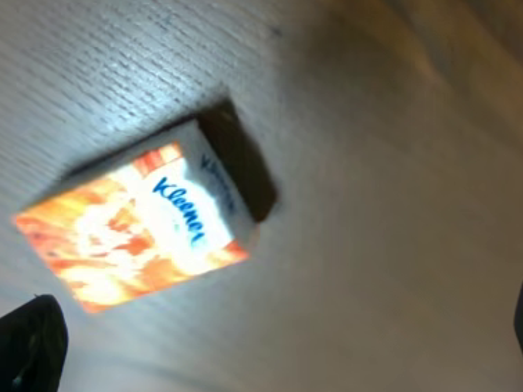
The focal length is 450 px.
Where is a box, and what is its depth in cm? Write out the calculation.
Location: (148, 226)
Opposite edges: (55, 274), (230, 181)
Size in pixels = √((230 − 55)² + (274 − 181)²) = 198 px
Actual size ≈ 7.5 cm
Depth = focal length × actual size ÷ size in pixels = 450 × 7.5 ÷ 198 = 17.0 cm
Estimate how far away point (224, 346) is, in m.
0.21
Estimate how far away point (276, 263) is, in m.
0.19
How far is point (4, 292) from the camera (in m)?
0.22
